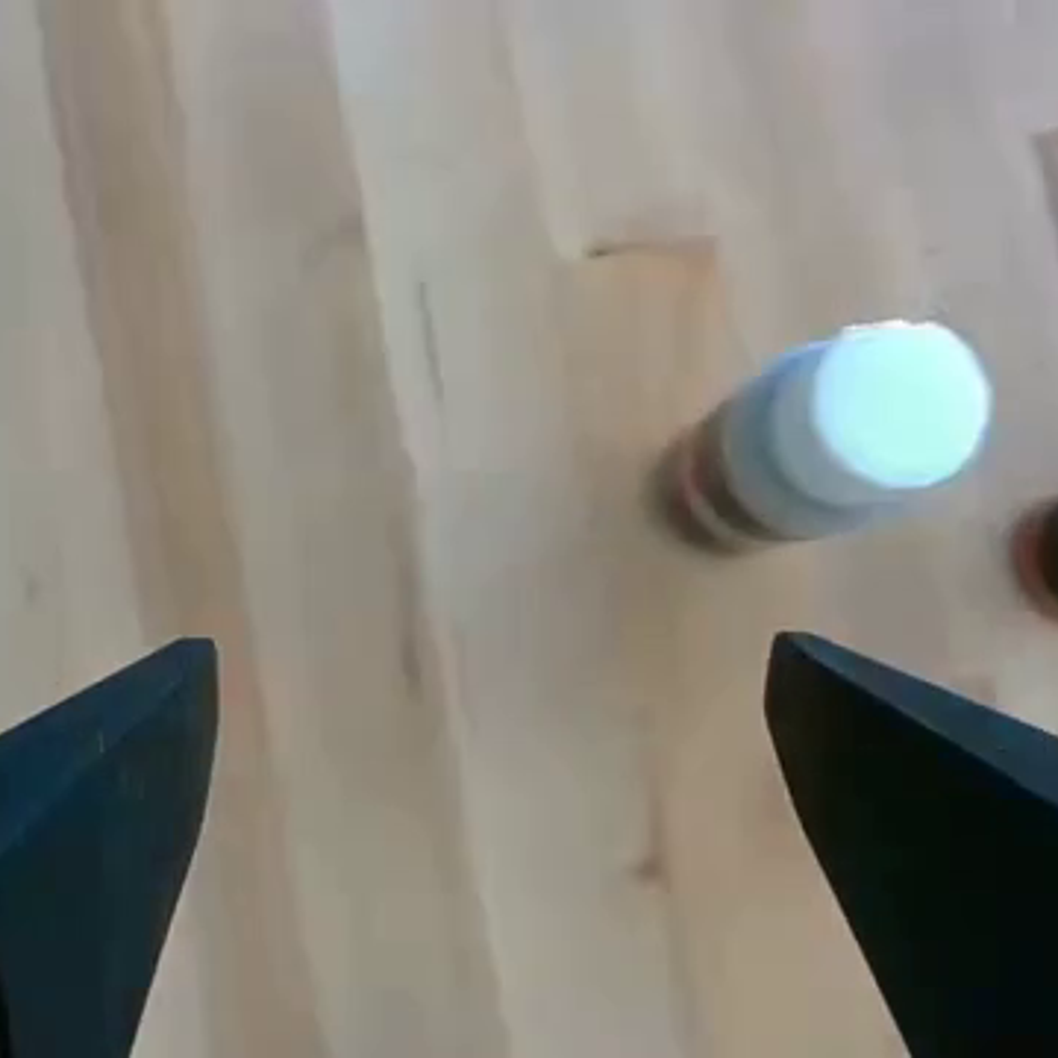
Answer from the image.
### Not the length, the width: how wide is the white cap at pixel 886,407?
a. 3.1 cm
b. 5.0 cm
a

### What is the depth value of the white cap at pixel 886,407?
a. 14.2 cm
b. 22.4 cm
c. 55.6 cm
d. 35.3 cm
a

